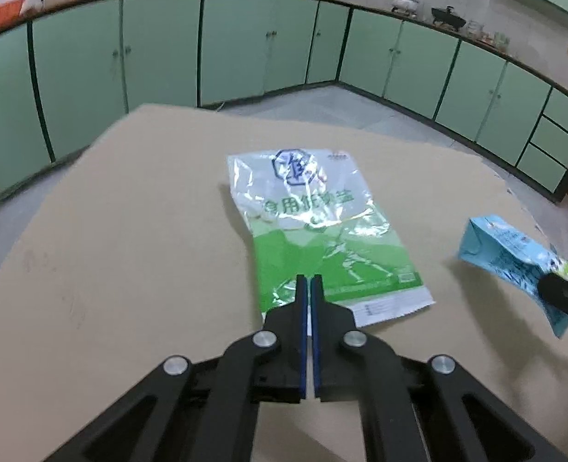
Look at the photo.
From this vantage point, how far off is the salt bag at [324, 236], in cm?
19.3 cm

Depth estimate for the point at [402, 29], please. Measure in cm.
157.1 cm

in the picture how much farther away the point at [452, 137] is than the point at [526, 365]
Measure in cm.
160.2 cm

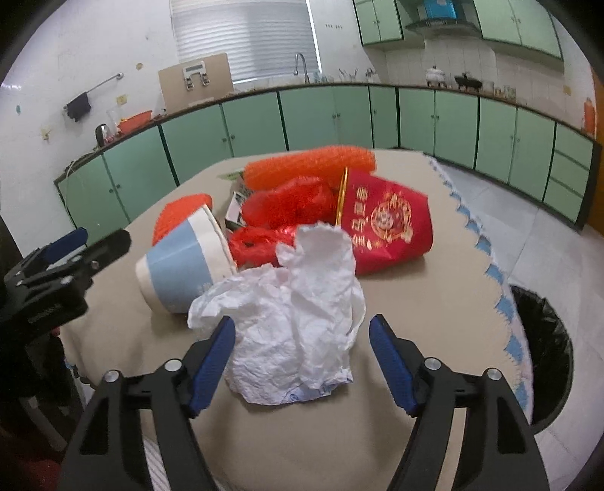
From this vantage point, how far off is the point at [268, 172], in cm?
21.4 cm

Depth estimate for the red paper bag at [389, 223], please. Measure in cm.
17.4 cm

in the picture how much farther away the point at [485, 220] is than the point at [308, 348]
Measure in cm.
93.0 cm

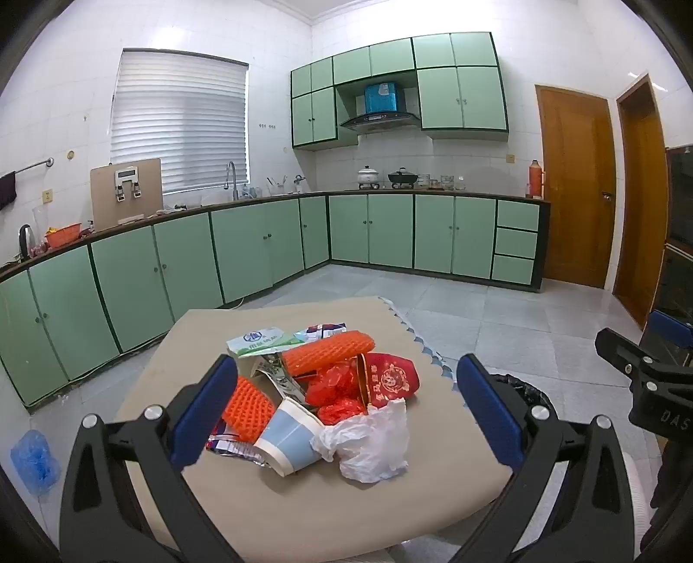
From this vantage point, how far off is the point at [539, 273], in cm?
179.4 cm

Depth estimate for the point at [223, 376], please. Measure in cm.
9.2 cm

in the picture how much farther away the point at [447, 167] is than the point at [352, 321]
Measure in cm.
184.6 cm

